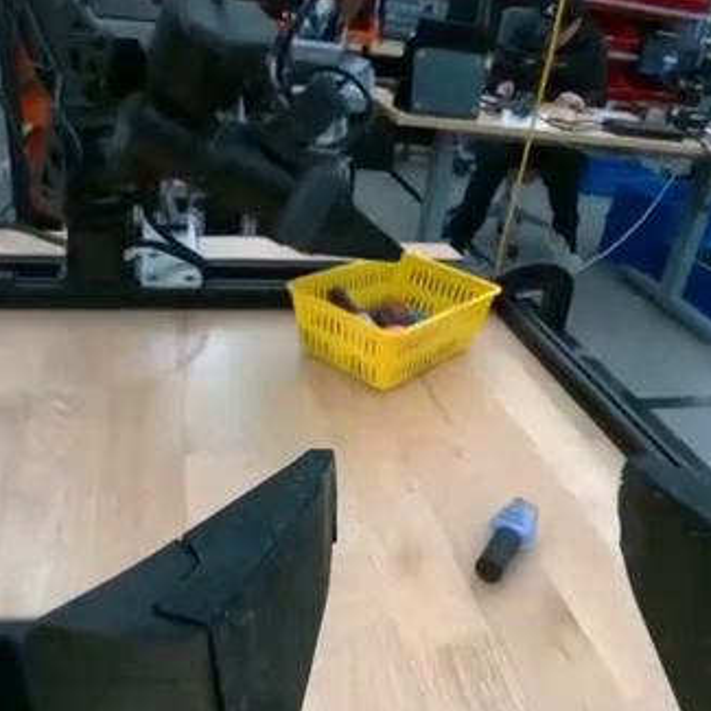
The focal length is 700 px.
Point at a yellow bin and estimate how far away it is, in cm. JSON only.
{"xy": [383, 355], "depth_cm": 51.7}
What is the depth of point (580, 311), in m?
3.040
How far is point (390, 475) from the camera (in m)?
0.448
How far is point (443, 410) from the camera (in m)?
0.526
